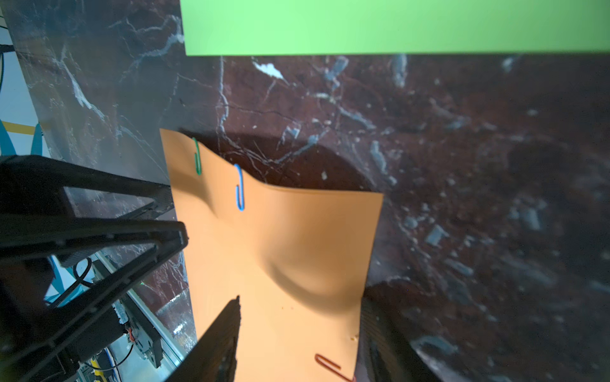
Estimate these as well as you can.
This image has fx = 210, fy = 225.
lateral correction for the lime green document @ (227,27):
left
TCP correction for the red paperclip @ (318,357):
1.0 centimetres to the right and 4.2 centimetres down
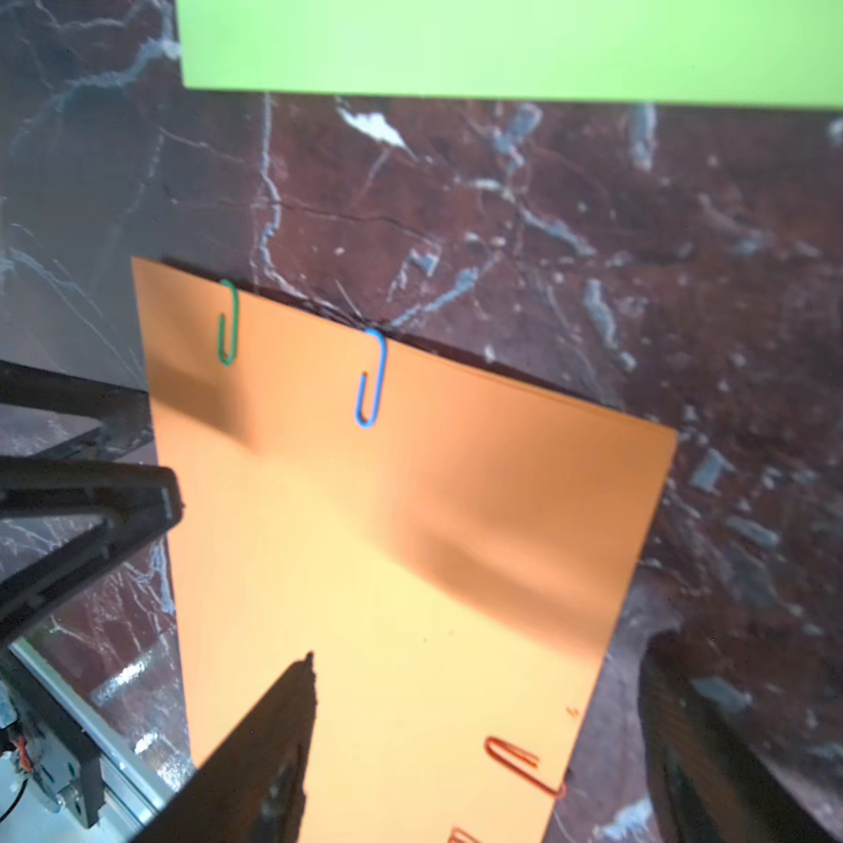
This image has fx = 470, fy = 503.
lateral correction for the blue paperclip @ (367,423):
left
TCP correction for the red paperclip @ (494,745):
0.4 centimetres to the right and 3.7 centimetres down
